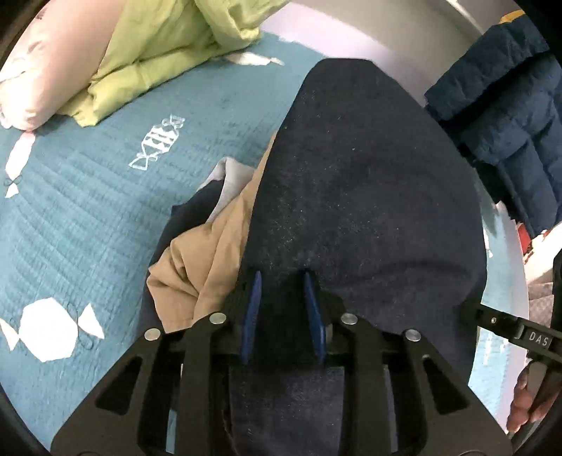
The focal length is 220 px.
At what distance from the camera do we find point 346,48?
46.9 centimetres

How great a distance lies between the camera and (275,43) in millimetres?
440

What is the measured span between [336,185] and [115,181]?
22.3cm

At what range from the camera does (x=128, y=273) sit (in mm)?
157

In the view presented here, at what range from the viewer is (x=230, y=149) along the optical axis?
0.246 metres

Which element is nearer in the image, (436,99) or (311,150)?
(311,150)

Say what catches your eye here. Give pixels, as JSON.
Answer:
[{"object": "pale pink pillow", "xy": [53, 69]}, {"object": "lime-green crumpled cover", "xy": [158, 53]}, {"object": "blue quilted puffer jacket", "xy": [509, 116]}]

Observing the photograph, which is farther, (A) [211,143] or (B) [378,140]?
(A) [211,143]

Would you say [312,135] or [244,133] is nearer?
[312,135]

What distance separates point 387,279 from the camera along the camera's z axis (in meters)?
0.129

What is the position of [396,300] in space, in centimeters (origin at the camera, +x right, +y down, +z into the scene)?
(7.7, 5.1, 12.6)

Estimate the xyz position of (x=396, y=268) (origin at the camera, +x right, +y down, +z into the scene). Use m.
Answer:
(0.078, 0.029, 0.131)

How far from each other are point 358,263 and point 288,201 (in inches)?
2.24

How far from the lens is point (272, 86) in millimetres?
335

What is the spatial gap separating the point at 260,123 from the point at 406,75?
1.855ft

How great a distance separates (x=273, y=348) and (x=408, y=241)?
0.376 feet

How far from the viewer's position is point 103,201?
0.168m

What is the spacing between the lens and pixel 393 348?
2.48 inches
